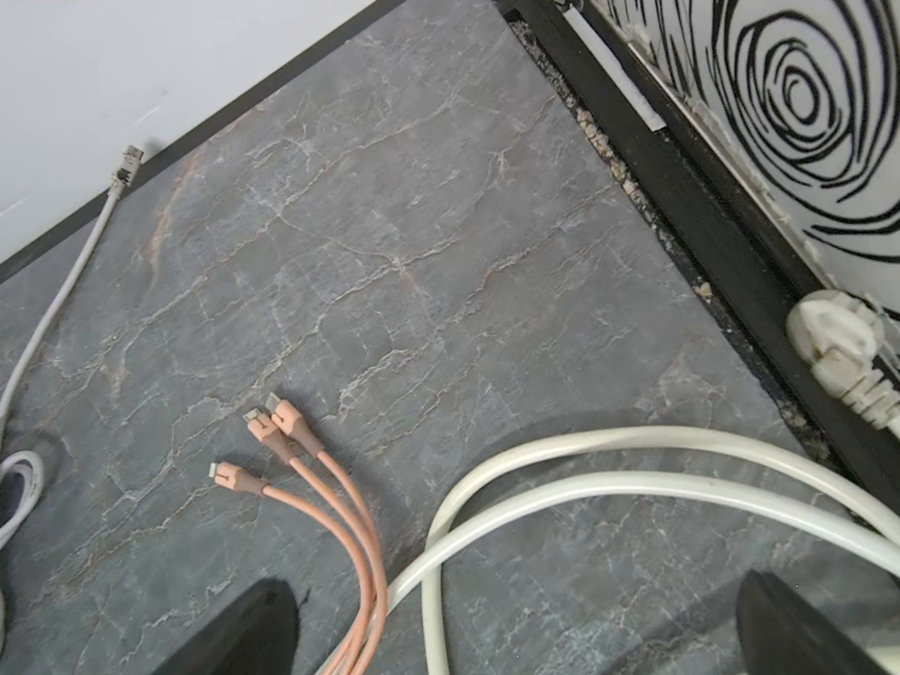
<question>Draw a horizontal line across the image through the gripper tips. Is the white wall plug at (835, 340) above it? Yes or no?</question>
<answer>Yes</answer>
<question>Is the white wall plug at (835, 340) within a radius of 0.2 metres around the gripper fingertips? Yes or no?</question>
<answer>Yes</answer>
